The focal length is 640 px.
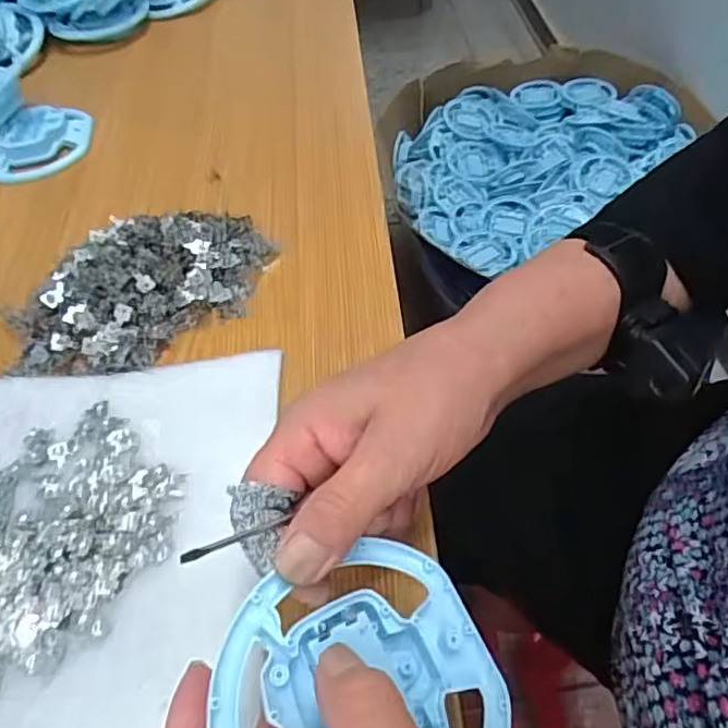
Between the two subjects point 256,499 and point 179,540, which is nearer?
point 256,499

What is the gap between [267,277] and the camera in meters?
0.45

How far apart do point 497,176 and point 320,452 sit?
1017mm

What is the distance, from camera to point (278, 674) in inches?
9.17

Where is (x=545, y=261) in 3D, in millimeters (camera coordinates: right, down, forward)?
(90, -51, 312)

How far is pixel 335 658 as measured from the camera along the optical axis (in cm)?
22.4

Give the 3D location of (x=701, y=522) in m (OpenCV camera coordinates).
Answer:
(0.183, 0.085, 0.344)

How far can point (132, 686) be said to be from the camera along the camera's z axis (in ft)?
0.97

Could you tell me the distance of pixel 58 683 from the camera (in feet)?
0.98

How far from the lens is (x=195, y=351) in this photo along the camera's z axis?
1.379ft

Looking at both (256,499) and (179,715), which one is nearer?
(179,715)

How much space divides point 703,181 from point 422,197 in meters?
0.82

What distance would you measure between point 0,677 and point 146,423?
5.28 inches

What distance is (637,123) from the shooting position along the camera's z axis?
1.16 meters

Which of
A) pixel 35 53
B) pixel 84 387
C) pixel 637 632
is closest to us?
pixel 637 632

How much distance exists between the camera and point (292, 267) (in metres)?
0.46

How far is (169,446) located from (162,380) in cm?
4.7

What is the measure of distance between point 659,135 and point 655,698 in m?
1.11

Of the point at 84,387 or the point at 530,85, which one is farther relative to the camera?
the point at 530,85

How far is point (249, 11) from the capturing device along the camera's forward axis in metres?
0.74

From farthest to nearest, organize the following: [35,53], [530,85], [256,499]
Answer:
[530,85]
[35,53]
[256,499]

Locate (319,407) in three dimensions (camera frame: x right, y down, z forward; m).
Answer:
(-0.017, 0.017, 0.258)

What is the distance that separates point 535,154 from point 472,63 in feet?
0.79
